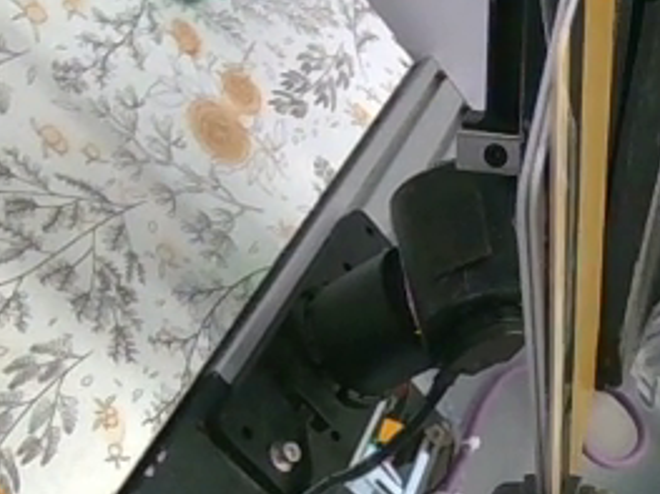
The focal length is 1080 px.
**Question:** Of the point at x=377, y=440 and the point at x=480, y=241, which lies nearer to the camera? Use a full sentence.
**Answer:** Between the point at x=480, y=241 and the point at x=377, y=440, the nearer to the camera turns out to be the point at x=480, y=241.

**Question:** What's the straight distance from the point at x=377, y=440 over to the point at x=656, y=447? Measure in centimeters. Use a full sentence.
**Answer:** The segment joining the point at x=377, y=440 and the point at x=656, y=447 has a length of 32.6 centimeters.

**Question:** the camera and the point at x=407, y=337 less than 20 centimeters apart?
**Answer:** no

